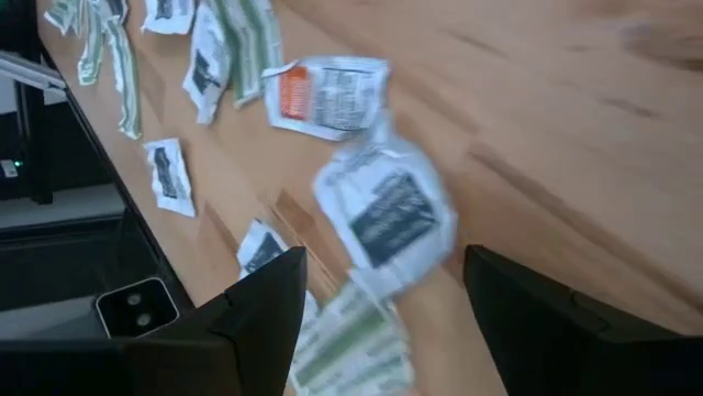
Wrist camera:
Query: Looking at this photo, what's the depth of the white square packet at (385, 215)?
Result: 11.5 cm.
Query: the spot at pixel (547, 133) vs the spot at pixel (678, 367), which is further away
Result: The spot at pixel (547, 133).
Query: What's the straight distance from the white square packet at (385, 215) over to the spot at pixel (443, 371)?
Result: 5.4 cm.
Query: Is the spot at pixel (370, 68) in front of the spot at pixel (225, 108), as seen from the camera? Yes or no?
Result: Yes.
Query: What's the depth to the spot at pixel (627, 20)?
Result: 6.9 cm.
